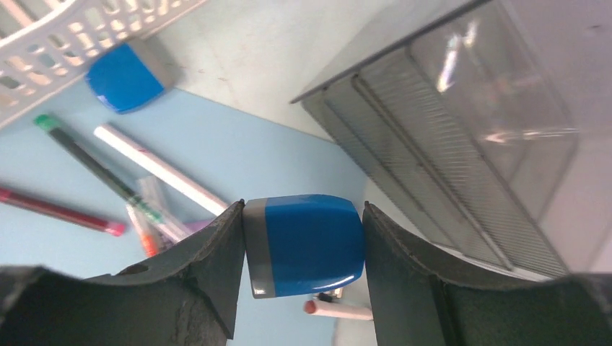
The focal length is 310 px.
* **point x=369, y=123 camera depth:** 247 millimeters
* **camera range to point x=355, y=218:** 134 millimeters
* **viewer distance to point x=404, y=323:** 84 millimeters
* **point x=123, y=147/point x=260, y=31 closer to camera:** point x=123, y=147
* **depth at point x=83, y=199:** 239 millimeters
